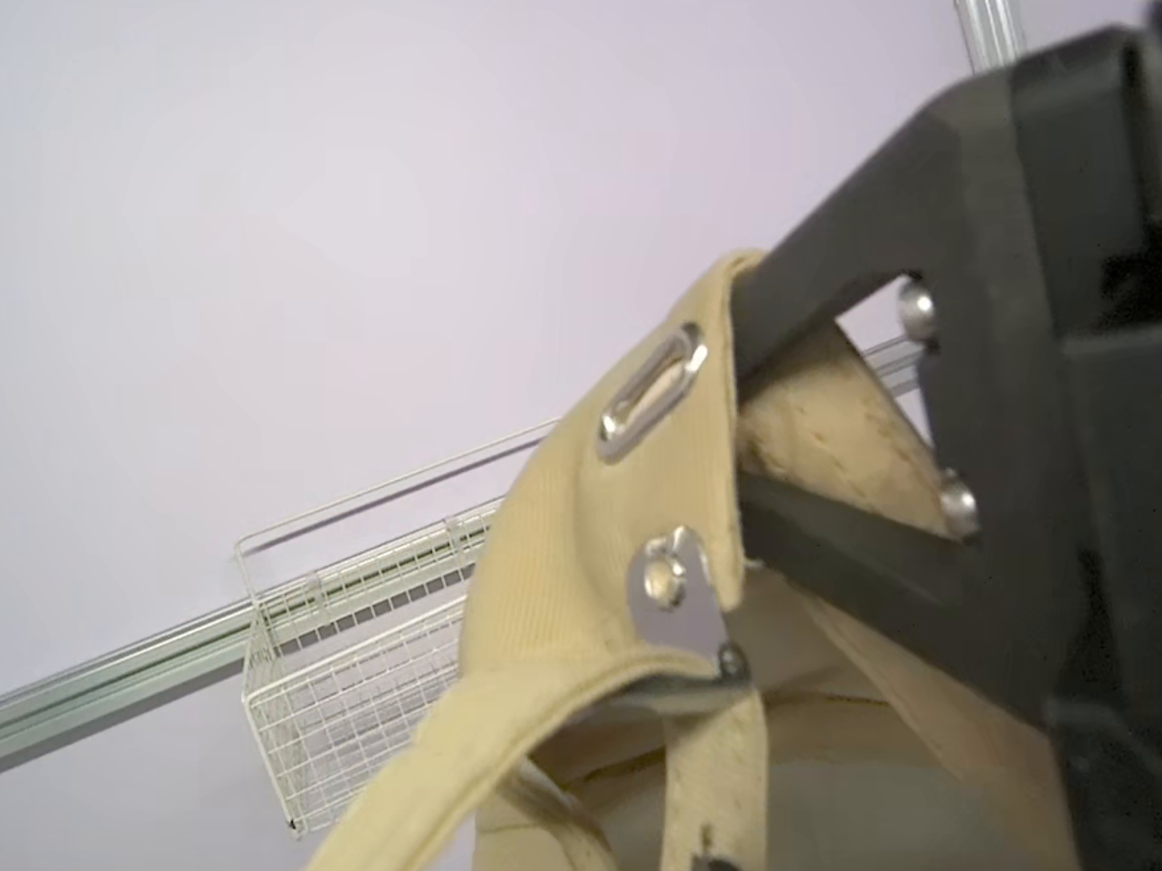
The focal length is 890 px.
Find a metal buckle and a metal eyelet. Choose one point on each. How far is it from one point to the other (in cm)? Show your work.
Metal buckle: at (672, 570), depth ≈ 11.6 cm
Metal eyelet: at (649, 405), depth ≈ 12.7 cm
Difference in the image plane ≈ 2.0 cm
Depth difference = 12.7 − 11.6 = 1.1 cm
Straight-line distance = √(difference in the image plane² + depth difference²) = √(2.0² + 1.1²) = 2.3 cm
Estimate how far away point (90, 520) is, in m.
0.583
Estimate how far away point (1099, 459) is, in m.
0.060
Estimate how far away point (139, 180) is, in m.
0.582
